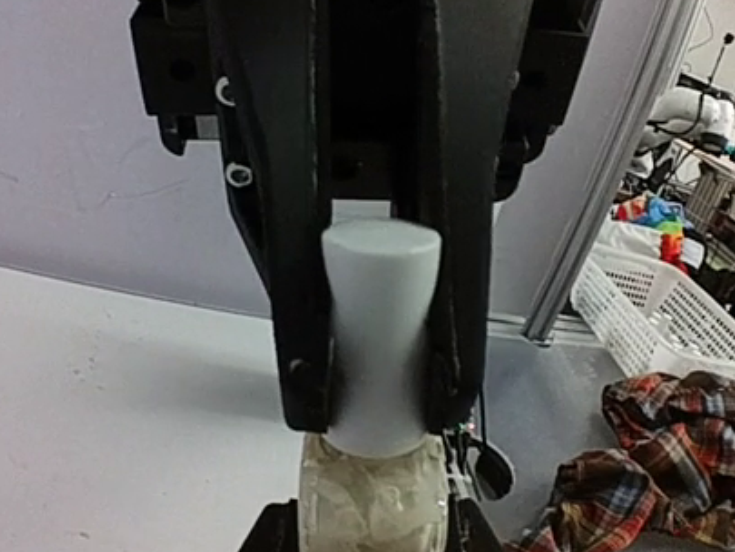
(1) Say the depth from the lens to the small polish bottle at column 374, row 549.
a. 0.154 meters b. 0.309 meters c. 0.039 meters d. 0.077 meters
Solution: d. 0.077 meters
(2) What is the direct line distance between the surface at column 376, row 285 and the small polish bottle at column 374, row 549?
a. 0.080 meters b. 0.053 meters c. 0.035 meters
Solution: c. 0.035 meters
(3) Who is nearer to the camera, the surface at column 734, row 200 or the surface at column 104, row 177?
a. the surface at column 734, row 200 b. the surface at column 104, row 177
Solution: b. the surface at column 104, row 177
